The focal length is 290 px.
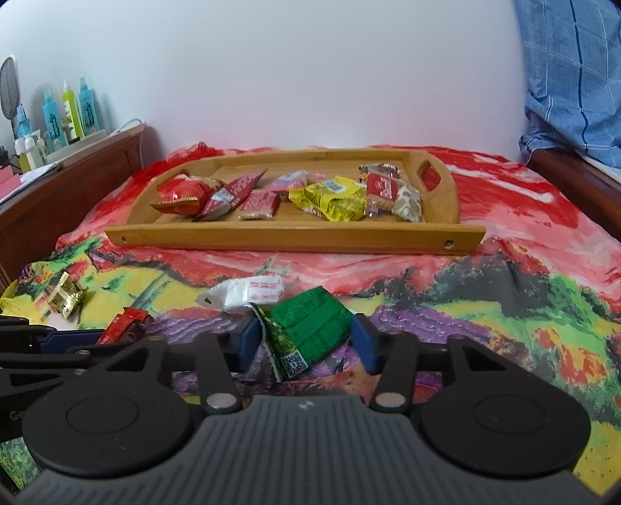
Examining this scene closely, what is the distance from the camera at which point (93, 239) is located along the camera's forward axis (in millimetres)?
337

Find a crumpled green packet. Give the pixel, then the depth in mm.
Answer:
(306,326), 139 mm

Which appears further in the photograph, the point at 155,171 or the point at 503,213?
the point at 155,171

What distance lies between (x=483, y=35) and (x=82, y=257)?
832 millimetres

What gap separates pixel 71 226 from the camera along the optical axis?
435 mm

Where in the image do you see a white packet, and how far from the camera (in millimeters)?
(252, 291), 165 millimeters

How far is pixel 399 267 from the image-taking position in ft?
0.705

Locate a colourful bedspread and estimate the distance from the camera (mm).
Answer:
(504,310), 165 mm

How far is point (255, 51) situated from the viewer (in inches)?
21.09

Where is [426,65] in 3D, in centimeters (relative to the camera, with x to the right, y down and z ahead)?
(25.5, -38.6, 49.0)

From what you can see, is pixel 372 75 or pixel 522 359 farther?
pixel 372 75

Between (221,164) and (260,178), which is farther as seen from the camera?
(221,164)

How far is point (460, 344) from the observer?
0.081 metres

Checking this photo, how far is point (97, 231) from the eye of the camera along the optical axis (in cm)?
35.8

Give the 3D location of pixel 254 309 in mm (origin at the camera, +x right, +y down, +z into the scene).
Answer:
(-26, 31, 139)

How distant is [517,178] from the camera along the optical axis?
0.393 metres

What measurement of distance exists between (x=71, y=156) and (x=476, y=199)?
2.323 ft

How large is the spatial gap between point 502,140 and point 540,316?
0.564 meters

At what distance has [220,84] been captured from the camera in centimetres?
58.9

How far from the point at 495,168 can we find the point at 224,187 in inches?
18.26
